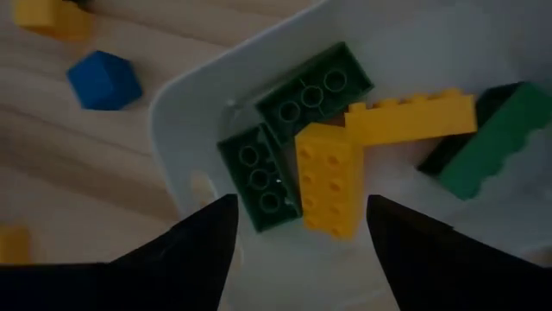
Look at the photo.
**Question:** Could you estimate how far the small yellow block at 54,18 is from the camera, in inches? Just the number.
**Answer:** 7.4

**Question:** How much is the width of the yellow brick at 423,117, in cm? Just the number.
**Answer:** 2.3

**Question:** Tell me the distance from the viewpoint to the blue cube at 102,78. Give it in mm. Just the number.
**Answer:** 185

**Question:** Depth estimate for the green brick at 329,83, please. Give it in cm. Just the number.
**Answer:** 16.6

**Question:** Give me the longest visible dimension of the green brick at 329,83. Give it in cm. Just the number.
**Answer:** 6.3

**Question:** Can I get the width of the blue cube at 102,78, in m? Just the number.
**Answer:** 0.040

